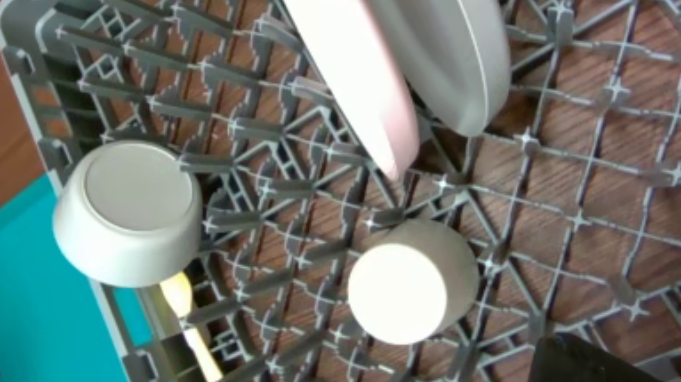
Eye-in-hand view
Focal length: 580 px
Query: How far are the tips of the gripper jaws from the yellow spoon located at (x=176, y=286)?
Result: 391 mm.
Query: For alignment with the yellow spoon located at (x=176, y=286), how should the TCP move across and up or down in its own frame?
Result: Left 70 mm; down 227 mm.
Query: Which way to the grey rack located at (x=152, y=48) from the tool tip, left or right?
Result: Left.
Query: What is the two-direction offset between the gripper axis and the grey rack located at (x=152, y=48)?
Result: Left 99 mm; down 61 mm.
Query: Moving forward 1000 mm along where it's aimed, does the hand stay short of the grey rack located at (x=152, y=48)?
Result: Nope.
